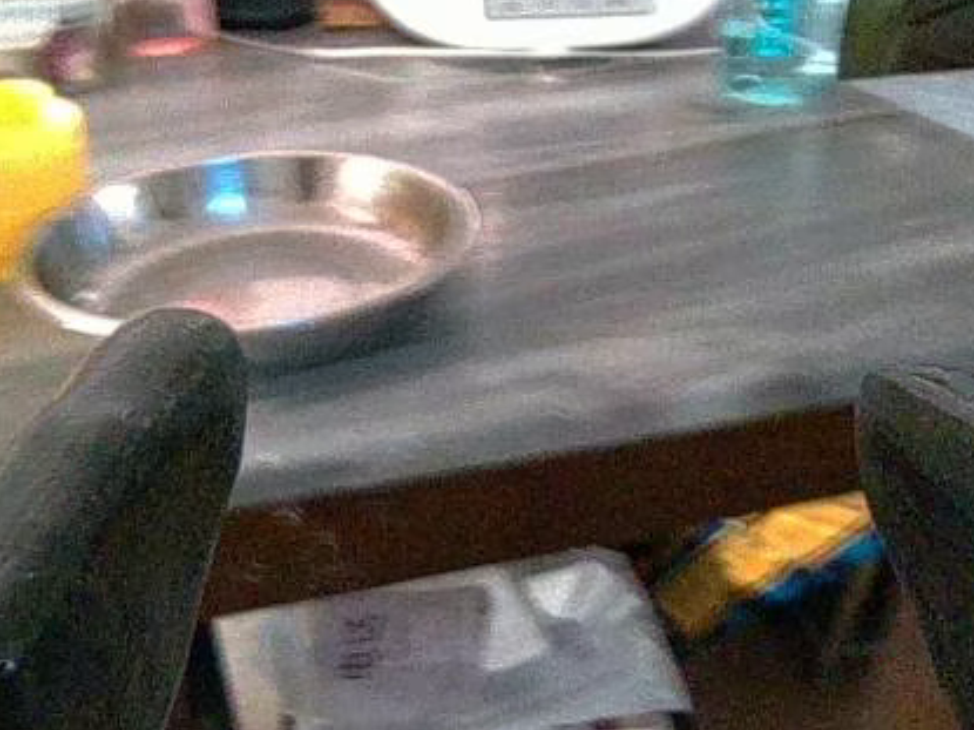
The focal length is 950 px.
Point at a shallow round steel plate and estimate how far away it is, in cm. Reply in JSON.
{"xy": [303, 247], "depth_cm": 39.0}
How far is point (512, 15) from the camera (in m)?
0.651
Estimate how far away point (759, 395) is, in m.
0.315
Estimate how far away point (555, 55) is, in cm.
67.4
